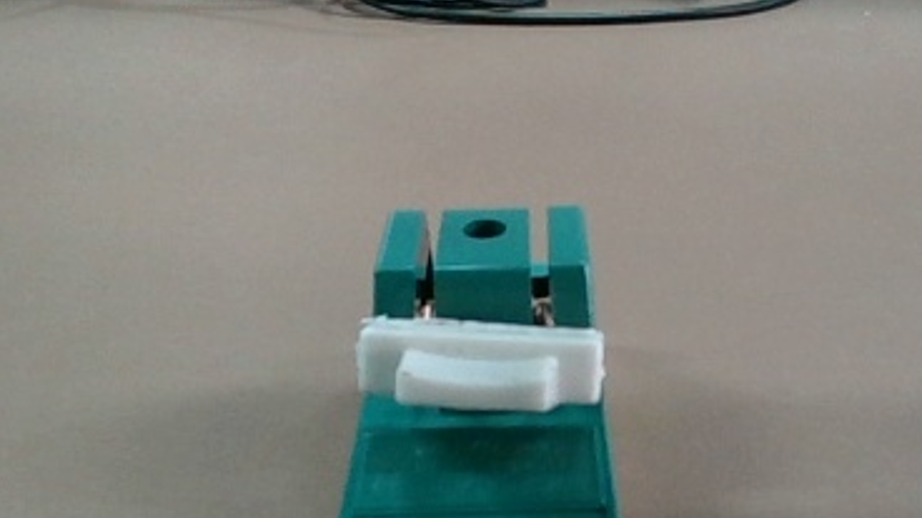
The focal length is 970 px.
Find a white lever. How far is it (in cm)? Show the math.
Location: (484, 369)
Edges: (358, 358), (601, 374)
Span in the image = √((601 − 358)² + (374 − 358)²) = 244 px
Actual span ≈ 3.8 cm
Distance = focal length × actual span / span in the image = 970 × 3.8 / 244 = 15.1 cm
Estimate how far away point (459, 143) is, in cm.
37.0
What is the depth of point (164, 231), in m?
0.305
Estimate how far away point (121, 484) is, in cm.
20.0
